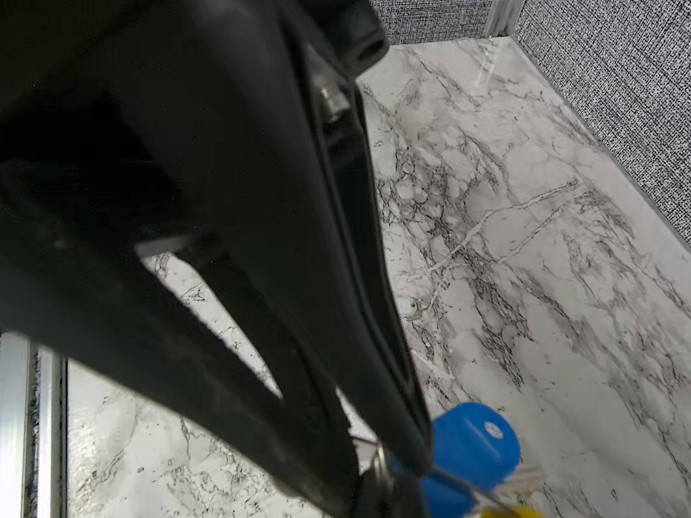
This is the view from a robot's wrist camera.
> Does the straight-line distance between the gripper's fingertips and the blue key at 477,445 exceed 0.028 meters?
yes
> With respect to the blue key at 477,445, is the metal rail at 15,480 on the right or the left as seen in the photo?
left
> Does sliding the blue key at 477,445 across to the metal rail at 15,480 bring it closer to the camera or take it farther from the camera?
farther
